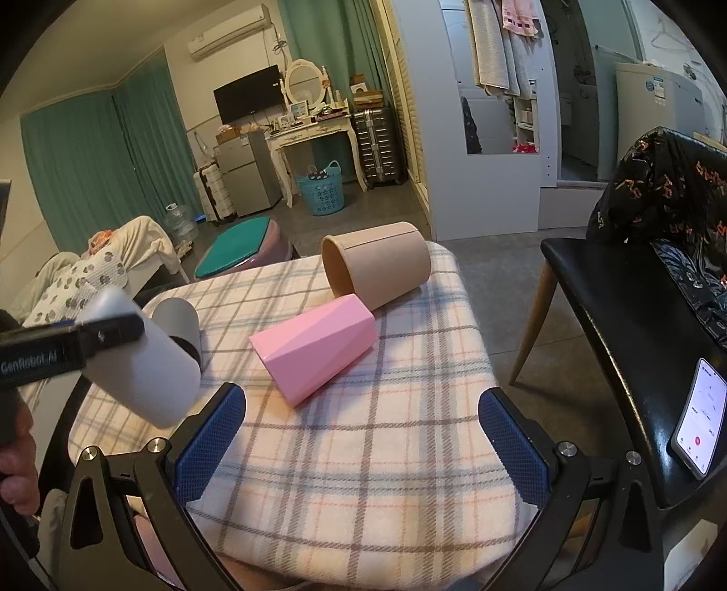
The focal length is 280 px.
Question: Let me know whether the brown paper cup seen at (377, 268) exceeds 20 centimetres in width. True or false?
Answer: false

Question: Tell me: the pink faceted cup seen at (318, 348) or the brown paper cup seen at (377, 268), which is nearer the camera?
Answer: Going with the pink faceted cup.

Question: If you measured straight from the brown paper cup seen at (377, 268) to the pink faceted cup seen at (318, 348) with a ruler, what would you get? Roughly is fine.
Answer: The distance is about 9 centimetres.

